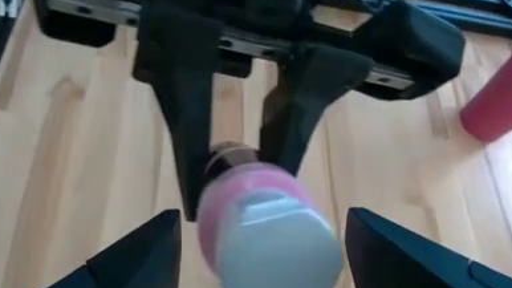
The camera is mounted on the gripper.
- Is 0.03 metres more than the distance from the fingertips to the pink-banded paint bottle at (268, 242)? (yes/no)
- yes
